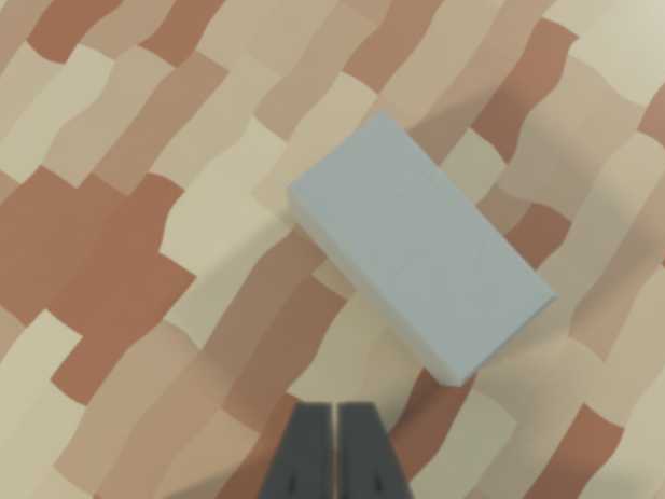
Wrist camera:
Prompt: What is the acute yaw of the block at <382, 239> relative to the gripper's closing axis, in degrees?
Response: 49°

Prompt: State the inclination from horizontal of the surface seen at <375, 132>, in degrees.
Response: 0°

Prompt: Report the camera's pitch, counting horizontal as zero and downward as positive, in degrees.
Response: 79°

